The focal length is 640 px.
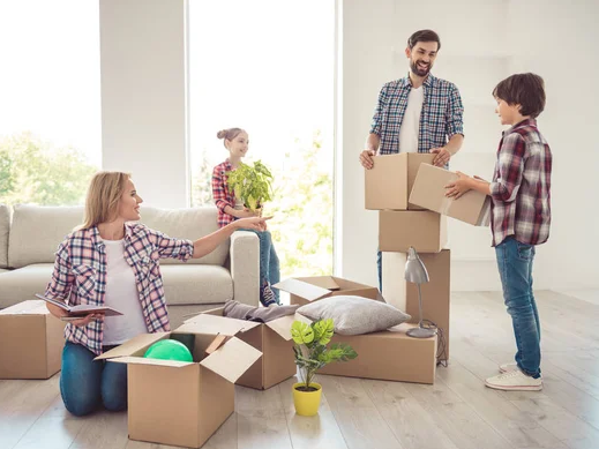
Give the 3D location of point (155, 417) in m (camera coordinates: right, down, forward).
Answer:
(-0.50, 0.67, 2.20)

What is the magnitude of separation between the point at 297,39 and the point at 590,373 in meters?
3.53

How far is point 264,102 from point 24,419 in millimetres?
3478

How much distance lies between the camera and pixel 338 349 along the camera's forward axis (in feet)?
8.31

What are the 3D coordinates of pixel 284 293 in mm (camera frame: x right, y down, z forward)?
(-128, 592, 5427)

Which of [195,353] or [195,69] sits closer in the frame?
[195,353]

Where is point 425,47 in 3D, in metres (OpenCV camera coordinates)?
(0.65, -0.91, 3.27)

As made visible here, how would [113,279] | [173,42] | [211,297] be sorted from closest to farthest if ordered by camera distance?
1. [113,279]
2. [211,297]
3. [173,42]

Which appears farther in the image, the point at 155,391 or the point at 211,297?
the point at 211,297

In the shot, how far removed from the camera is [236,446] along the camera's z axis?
7.16ft

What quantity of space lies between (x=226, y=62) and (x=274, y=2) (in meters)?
0.65

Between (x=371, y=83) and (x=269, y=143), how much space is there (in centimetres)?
97

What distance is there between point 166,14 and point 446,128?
263 centimetres

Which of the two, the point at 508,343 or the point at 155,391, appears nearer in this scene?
the point at 155,391

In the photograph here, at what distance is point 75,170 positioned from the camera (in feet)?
16.9

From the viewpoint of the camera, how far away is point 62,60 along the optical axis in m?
5.14

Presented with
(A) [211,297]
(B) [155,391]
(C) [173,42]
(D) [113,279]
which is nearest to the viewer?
(B) [155,391]

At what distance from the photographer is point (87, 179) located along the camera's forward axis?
5.14 metres

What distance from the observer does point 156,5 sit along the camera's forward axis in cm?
495

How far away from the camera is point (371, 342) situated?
2900 millimetres

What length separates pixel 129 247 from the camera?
2.61m

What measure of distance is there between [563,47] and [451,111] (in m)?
2.50

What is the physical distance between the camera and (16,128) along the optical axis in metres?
5.09
